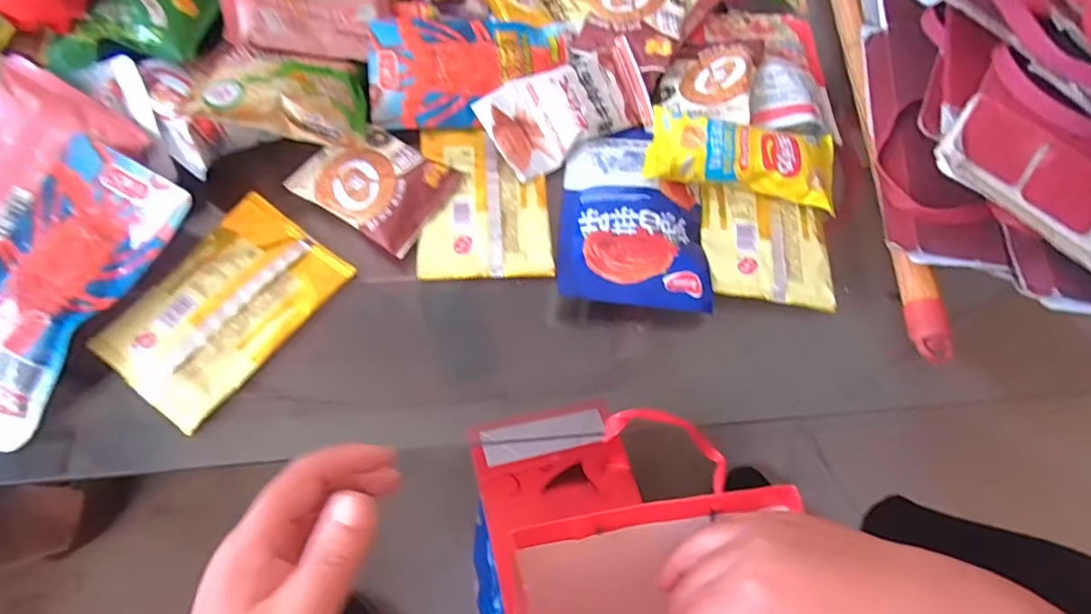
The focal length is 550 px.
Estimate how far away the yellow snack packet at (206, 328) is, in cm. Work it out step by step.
Opposite edges: (135, 391), (306, 232)
Physical span ≈ 16.8 cm
Apparent span = √((306 − 135)² + (391 − 232)²) = 233 px
Distance = focal length × physical span / apparent span = 550 × 16.8 / 233 = 39.7 cm
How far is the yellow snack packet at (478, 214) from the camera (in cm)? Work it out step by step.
Opposite edges: (481, 129), (481, 278)
Physical span ≈ 12.1 cm
Apparent span = 278 − 129 = 149 px
Distance = focal length × physical span / apparent span = 550 × 12.1 / 149 = 44.7 cm
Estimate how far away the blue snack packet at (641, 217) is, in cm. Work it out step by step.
Opposite edges: (635, 130), (635, 307)
Physical span ≈ 14.4 cm
Apparent span = 307 − 130 = 177 px
Distance = focal length × physical span / apparent span = 550 × 14.4 / 177 = 44.7 cm
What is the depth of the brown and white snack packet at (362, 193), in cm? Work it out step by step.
Opposite edges: (321, 148), (432, 217)
Physical span ≈ 10.4 cm
Apparent span = √((432 − 321)² + (217 − 148)²) = 131 px
Distance = focal length × physical span / apparent span = 550 × 10.4 / 131 = 43.7 cm
